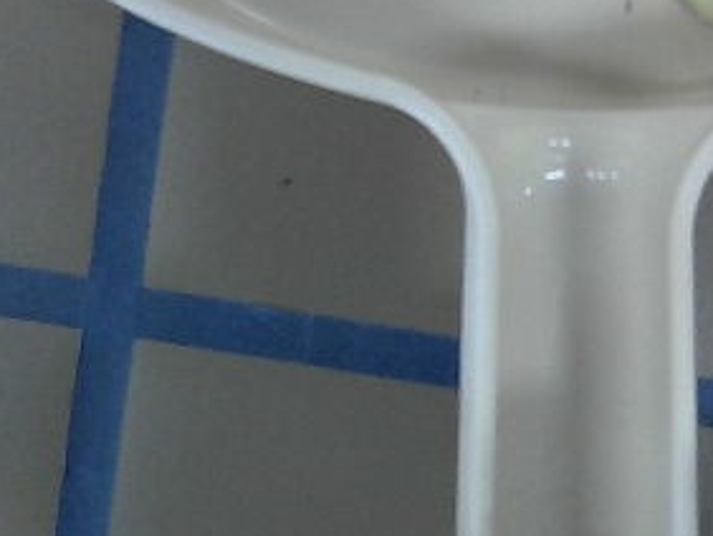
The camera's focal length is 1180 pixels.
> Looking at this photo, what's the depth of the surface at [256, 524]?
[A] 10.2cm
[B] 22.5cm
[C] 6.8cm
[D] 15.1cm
B
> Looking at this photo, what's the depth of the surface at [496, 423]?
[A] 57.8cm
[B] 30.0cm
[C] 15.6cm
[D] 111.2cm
C
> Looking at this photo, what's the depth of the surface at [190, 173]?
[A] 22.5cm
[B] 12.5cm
A
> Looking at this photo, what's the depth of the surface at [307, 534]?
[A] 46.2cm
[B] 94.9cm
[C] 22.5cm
C
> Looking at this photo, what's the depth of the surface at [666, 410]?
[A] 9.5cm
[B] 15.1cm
B
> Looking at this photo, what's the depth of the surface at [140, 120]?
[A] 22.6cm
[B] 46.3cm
A
